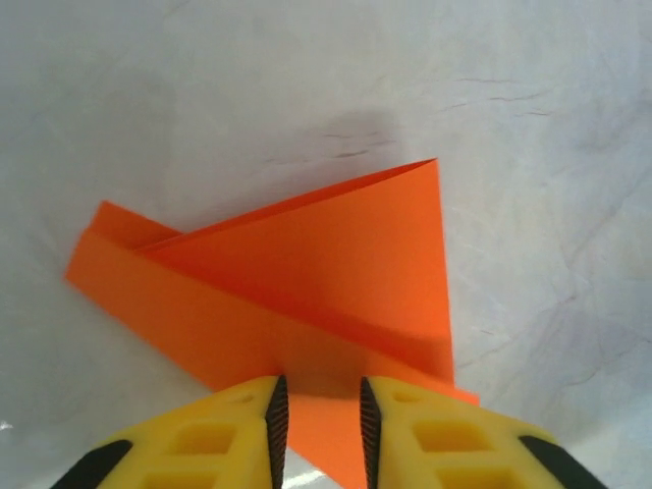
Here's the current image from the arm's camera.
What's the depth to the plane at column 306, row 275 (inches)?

3.9 in

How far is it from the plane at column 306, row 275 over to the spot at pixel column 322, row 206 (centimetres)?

1.8 cm

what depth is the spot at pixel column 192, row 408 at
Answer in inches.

2.9 in

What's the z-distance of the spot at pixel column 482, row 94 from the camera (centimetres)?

11.5 cm

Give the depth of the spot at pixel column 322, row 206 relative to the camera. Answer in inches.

3.8 in

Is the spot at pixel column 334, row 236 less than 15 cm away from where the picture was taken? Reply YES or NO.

YES

